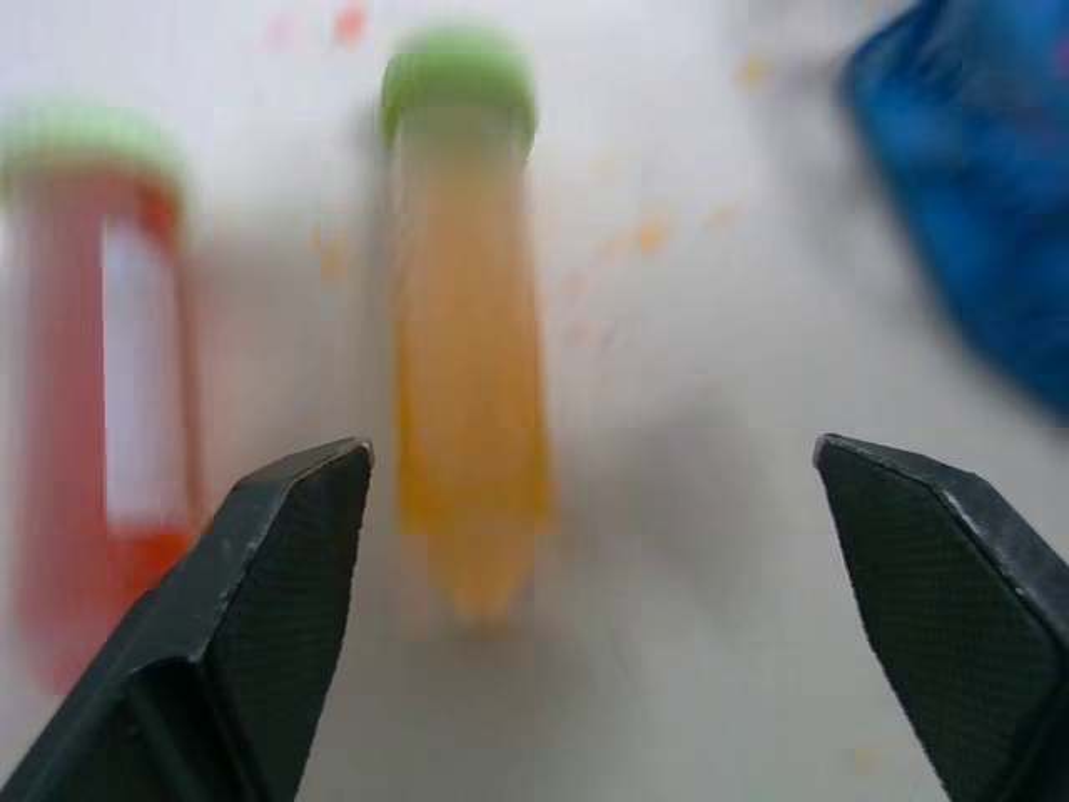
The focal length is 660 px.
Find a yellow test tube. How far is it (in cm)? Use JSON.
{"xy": [468, 385], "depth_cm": 13.1}
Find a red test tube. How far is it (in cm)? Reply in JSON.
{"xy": [101, 368], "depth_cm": 12.3}
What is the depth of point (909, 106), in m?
0.155
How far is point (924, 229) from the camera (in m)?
0.147
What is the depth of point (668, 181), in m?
0.160
